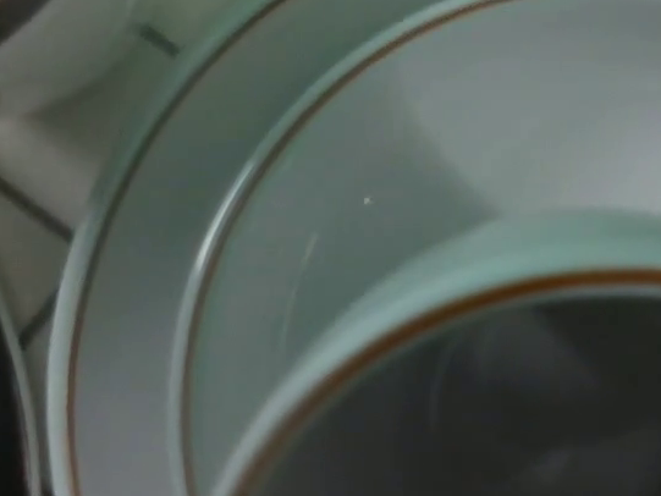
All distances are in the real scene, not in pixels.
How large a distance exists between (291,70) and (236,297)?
52 millimetres

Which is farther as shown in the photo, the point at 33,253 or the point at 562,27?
the point at 33,253

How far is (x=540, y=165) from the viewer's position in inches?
7.32

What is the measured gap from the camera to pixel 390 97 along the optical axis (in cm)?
16.7

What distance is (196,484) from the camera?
161 millimetres

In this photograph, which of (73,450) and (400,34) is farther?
(73,450)

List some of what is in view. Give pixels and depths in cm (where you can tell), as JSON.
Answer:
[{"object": "cup", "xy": [456, 429]}, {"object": "bowl", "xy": [651, 122], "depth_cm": 17.4}]

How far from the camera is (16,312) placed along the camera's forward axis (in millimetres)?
212

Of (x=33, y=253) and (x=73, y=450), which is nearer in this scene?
(x=73, y=450)

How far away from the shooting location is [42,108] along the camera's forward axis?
0.702ft

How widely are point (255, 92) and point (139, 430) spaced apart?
0.201 ft

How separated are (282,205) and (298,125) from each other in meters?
0.013

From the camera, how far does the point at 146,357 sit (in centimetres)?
19.7

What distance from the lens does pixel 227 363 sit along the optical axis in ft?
0.543

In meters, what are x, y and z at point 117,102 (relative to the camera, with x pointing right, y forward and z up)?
(-0.039, 0.215, 0.027)

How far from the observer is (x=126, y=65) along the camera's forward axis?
215 millimetres

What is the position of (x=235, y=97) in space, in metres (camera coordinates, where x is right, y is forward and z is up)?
(-0.016, 0.197, 0.026)

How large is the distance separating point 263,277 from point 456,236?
1.52 inches
